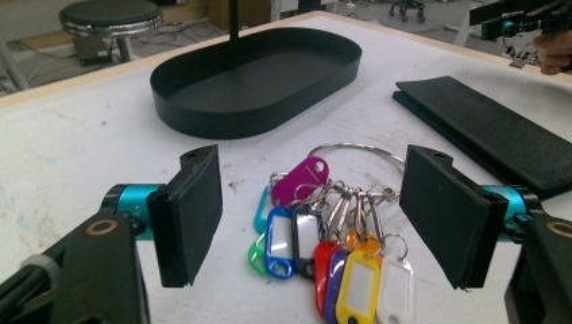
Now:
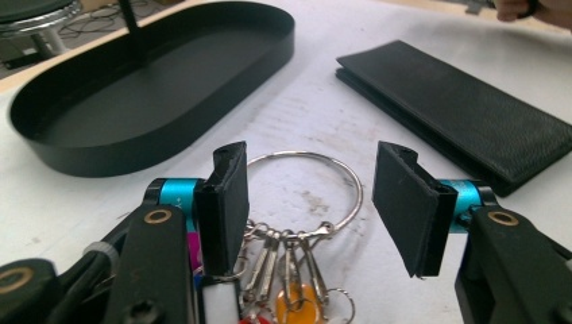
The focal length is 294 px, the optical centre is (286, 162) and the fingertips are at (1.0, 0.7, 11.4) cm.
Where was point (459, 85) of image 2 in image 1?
[500, 116]
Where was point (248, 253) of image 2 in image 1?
[328, 200]
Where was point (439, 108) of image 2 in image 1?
[481, 129]
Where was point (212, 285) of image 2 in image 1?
[301, 215]
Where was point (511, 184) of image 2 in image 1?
[544, 191]
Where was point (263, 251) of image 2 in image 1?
[340, 200]
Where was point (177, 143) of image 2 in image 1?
[264, 125]
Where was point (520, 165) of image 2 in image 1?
[549, 178]
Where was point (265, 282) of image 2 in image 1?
[340, 220]
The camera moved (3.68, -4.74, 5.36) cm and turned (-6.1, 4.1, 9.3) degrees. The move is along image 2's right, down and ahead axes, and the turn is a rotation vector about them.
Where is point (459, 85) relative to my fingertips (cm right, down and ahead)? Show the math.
In image 1: (500, 116)
Lens distortion: small
With the camera's turn undone = (500, 116) rotated by (6.1, -4.1, -9.3) degrees = (462, 54)
Disparity in y = 54 - 85 = -31 px
Pixels from centre = 54 - 162 = -108 px
Depth = (focal length * move down - pixels from centre * move ahead) / disparity = (294 * (-4.74) - (-108) * 5.36) / (-31) = (-1393.56 - (-578.88)) / (-31) = -814.68 / (-31) = 26.3 cm
Right of the camera ~ 15.7 cm
Down from the camera ~ -6.9 cm
From the fingertips = (right, down, depth) - fingertips = (15.7, -6.9, 26.3) - (1.0, 0.7, 11.4) = (14.7, -7.6, 14.9) cm
Between the fingers? no
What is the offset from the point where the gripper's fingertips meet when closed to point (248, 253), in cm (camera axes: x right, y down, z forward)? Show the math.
In image 1: (328, 200)
Lens distortion: small
With the camera's turn undone = (328, 200) rotated by (6.1, -4.1, -9.3) degrees = (310, 163)
Disparity in y = 163 - 253 = -90 px
Pixels from centre = 163 - 162 = 1 px
Depth = (focal length * move down - pixels from centre * move ahead) / disparity = (294 * (-4.74) - 1 * 5.36) / (-90) = (-1393.56 - 5.36) / (-90) = -1398.92 / (-90) = 15.5 cm
Right of the camera = (x - centre x) * depth / focal length = (248 - 286) * 15.5 / 294 = -2.0 cm
Down from the camera = (y - centre y) * depth / focal length = (253 - 162) * 15.5 / 294 = 4.8 cm
From the fingertips = (right, down, depth) - fingertips = (-2.0, 4.8, 15.5) - (1.0, 0.7, 11.4) = (-3.0, 4.1, 4.1) cm
Between the fingers? no
